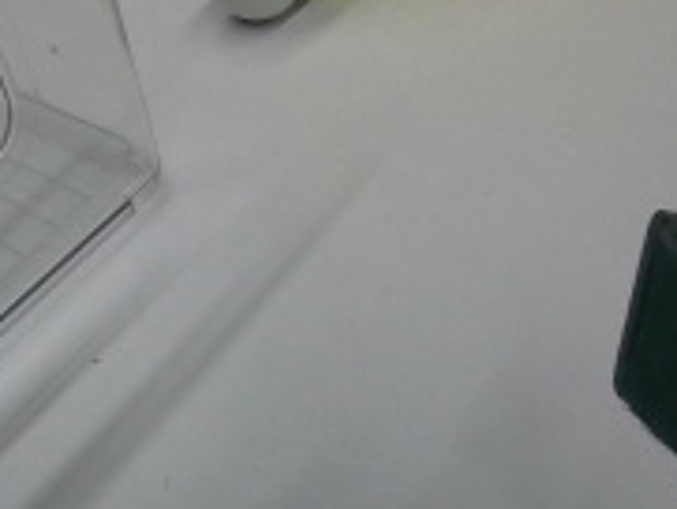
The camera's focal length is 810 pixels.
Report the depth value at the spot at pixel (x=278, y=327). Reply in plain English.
About 158 millimetres.
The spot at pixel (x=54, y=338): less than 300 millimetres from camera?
Yes.
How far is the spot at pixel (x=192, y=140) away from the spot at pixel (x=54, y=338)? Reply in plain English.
That's roughly 64 millimetres.
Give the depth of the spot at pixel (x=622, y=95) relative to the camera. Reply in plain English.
Close to 199 millimetres.
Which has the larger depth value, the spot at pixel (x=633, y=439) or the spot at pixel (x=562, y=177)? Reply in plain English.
The spot at pixel (x=562, y=177) is further away.
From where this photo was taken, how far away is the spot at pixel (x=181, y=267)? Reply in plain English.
I'd say 170 millimetres.
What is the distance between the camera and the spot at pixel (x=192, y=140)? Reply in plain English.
About 198 millimetres.
